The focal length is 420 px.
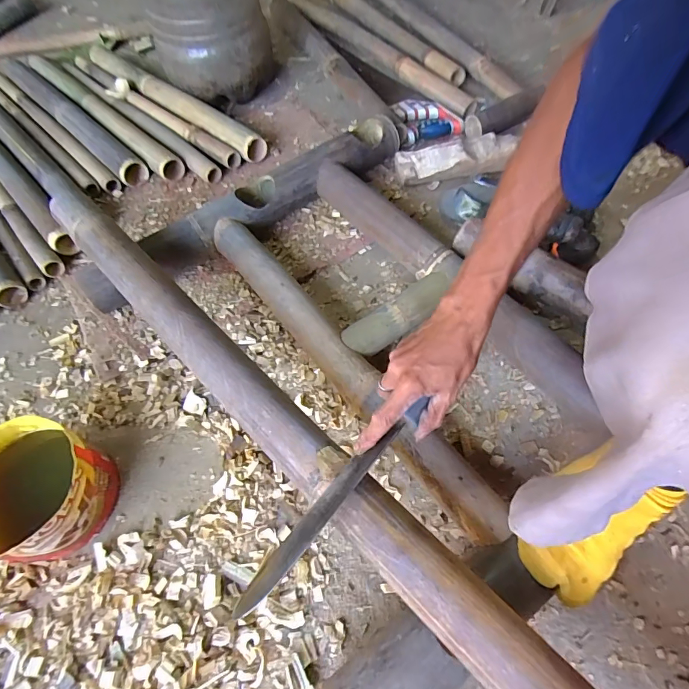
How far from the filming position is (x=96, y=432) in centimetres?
57.9

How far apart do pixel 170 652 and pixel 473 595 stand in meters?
0.32

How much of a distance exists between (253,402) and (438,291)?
0.30 metres

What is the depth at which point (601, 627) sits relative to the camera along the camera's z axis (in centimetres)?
44.1

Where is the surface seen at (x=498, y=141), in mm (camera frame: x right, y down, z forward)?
(264, -348, 723)

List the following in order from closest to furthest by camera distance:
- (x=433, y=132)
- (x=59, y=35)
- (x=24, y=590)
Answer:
(x=24, y=590) → (x=433, y=132) → (x=59, y=35)

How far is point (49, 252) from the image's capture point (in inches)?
27.69

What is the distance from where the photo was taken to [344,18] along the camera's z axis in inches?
40.49

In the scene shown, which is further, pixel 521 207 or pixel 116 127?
pixel 116 127

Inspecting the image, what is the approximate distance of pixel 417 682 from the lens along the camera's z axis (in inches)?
14.48

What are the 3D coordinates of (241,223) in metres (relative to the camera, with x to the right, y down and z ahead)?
(-0.164, -0.194, 0.672)

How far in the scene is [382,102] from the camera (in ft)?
2.71

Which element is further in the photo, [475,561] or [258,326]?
[258,326]

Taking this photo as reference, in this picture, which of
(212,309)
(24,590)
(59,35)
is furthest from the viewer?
(59,35)

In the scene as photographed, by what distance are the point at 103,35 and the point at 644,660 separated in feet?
5.51

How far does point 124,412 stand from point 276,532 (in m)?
0.27

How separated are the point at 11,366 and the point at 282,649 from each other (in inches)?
22.02

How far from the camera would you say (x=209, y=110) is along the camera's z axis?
84.2 centimetres

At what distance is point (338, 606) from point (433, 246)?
472 mm

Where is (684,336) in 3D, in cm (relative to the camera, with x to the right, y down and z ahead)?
(8.8, -0.2, 10.9)

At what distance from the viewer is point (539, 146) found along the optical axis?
34.6cm

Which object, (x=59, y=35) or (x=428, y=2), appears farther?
(x=59, y=35)

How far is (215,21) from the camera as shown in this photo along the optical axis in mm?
799
